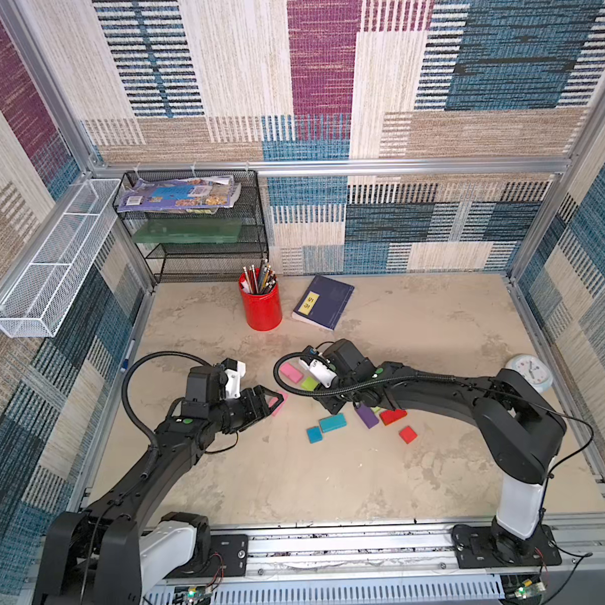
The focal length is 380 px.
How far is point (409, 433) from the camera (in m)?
0.901
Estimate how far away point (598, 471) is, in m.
0.886
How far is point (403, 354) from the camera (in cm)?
104.6
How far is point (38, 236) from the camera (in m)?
0.773
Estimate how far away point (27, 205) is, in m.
0.758
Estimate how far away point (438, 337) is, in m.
1.106
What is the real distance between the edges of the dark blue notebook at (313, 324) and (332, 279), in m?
0.177
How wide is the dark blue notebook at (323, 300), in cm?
14.9
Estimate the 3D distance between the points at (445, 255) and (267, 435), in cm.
78.1
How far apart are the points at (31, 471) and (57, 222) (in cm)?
50.7
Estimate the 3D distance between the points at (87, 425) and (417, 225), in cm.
103.7
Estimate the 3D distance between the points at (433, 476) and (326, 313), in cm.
51.3
